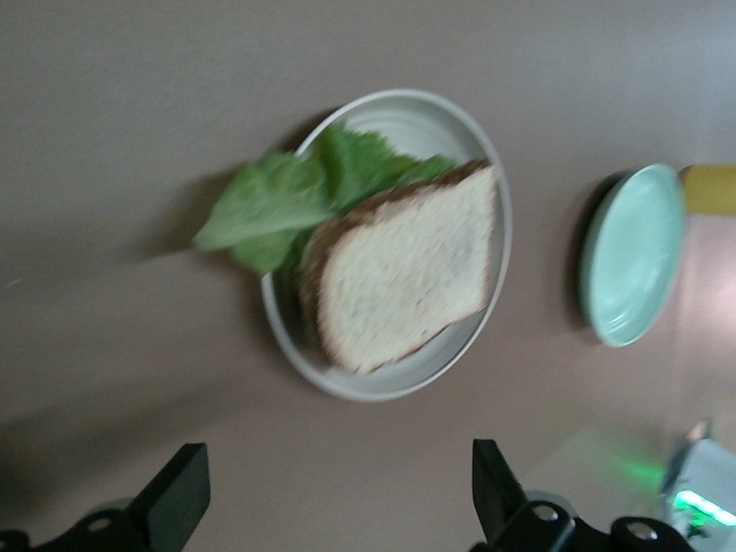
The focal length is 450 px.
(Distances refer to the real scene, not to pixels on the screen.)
**Question:** What's the as-the-crow-flies distance from the spot at column 261, row 48 to the spot at column 630, row 63?
**Answer:** approximately 39.2 cm

**Question:** What's the as-the-crow-flies distance from the spot at column 566, row 109 to the spot at column 185, row 476?
**Answer:** approximately 41.2 cm

**Question:** What's the as-the-crow-flies distance from the spot at column 335, row 253 to the spot at column 53, row 423?
**Answer:** approximately 16.0 cm

**Question:** The spot at column 185, row 476 is how far from the camera?
**Answer:** approximately 13.1 cm

**Question:** Distance of the spot at column 335, row 253 from the lens?
**Answer:** approximately 22.6 cm

**Question:** Under 58 cm from the camera, the spot at column 630, row 63?
**Answer:** yes

**Question:** distance from camera to the spot at column 261, row 48?
**Answer:** approximately 23.9 cm

